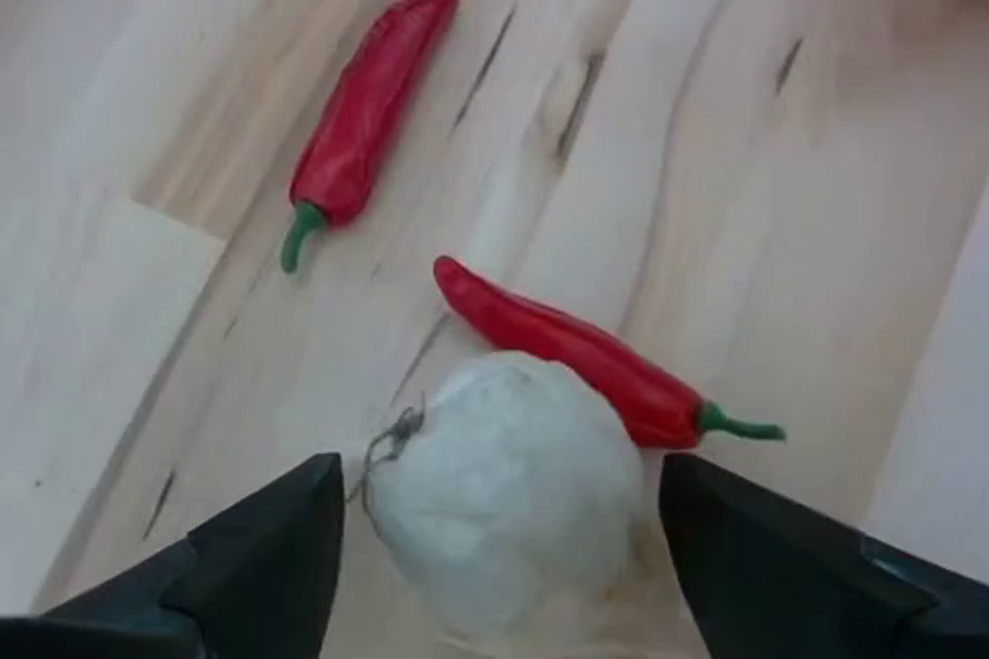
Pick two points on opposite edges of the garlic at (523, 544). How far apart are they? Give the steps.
Actual span ≈ 4.6 cm
Edge pixels: (467, 363), (559, 658)
Span in the image = √((559 − 467)² + (658 − 363)²) = 309 px
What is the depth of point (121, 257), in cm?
12.9
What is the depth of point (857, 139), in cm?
12.6
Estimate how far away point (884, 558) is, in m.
0.069
